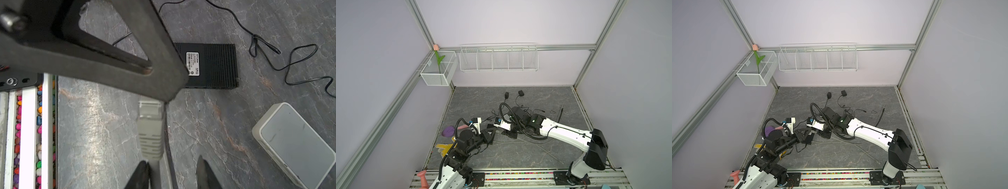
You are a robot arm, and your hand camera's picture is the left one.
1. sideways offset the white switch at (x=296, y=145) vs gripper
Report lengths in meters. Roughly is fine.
right: 0.18
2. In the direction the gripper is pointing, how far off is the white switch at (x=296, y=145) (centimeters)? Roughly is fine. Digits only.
11
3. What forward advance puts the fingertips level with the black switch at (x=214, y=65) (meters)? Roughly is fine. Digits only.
0.18
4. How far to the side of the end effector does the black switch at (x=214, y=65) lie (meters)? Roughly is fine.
right: 0.07
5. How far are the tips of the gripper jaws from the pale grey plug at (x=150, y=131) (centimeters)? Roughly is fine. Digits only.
3
